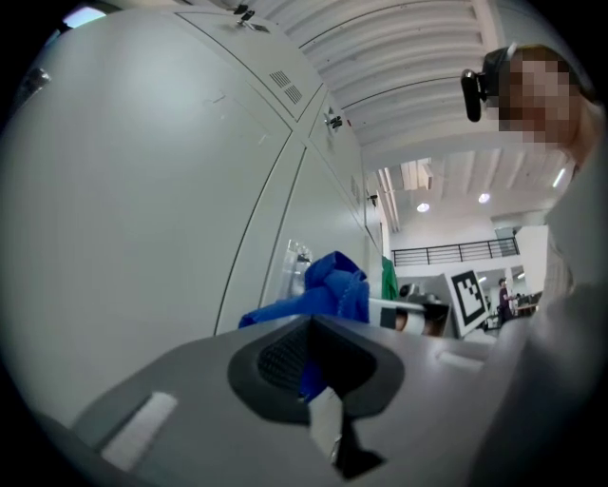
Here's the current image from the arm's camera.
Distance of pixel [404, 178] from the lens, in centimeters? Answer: That's 399.3 centimeters.
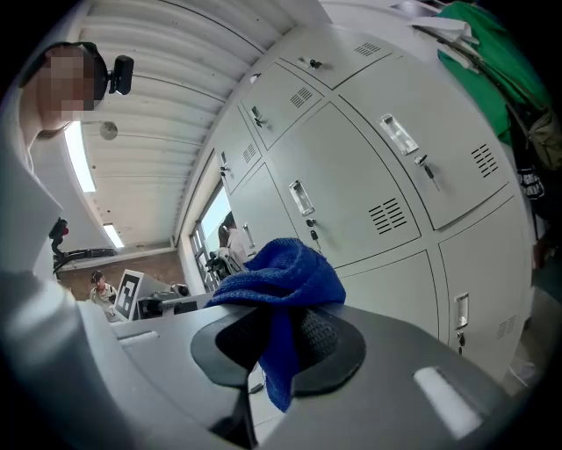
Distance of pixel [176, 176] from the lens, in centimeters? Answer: That's 188.7 centimeters.
